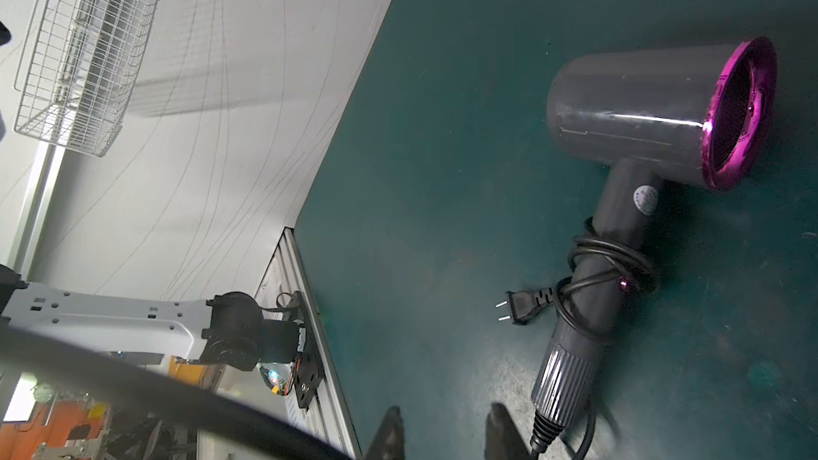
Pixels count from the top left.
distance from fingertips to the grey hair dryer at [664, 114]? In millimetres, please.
I estimate 203 mm.
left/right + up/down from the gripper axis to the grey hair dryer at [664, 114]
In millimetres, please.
You'd move 127 mm to the right and 43 mm up.
